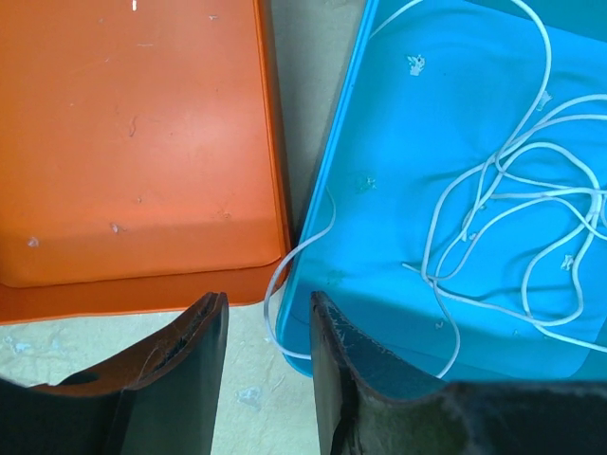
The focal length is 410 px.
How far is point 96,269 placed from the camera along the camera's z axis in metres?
0.23

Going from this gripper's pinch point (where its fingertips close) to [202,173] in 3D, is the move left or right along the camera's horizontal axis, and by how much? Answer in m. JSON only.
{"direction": "left", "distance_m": 0.041}

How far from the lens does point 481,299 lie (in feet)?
0.77

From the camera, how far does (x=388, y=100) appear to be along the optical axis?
21.0 cm

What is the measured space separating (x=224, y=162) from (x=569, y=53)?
18.1cm

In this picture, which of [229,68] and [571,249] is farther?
[571,249]

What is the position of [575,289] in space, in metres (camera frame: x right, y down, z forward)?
(0.152, 0.035, 0.232)

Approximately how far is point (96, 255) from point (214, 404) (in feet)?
0.48

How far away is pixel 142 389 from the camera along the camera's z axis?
0.06 m

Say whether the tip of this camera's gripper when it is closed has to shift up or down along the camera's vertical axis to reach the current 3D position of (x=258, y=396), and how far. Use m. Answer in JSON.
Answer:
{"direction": "down", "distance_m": 0.079}

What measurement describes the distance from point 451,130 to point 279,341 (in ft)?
0.45

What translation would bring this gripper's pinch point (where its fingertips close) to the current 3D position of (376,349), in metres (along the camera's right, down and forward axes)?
(0.029, 0.001, -0.057)

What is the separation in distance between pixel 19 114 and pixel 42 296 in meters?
0.10

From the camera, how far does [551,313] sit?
0.774 ft

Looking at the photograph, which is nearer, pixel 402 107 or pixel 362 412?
pixel 362 412

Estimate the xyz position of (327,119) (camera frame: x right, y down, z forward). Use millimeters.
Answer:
(12, -56, 212)

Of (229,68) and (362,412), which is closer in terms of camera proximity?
(362,412)

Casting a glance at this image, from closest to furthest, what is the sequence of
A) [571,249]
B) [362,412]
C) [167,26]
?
[362,412], [167,26], [571,249]

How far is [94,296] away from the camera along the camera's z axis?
0.661ft

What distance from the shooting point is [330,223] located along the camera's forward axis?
8.71 inches

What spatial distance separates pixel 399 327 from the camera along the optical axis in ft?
0.78

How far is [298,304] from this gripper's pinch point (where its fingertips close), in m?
0.09

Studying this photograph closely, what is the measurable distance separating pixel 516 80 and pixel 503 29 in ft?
0.08

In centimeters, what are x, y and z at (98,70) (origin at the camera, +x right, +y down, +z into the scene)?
(-10.6, -8.1, 20.6)

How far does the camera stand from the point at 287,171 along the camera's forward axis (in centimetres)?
21.5

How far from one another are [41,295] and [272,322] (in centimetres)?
12.8

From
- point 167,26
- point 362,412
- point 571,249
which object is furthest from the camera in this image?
point 571,249
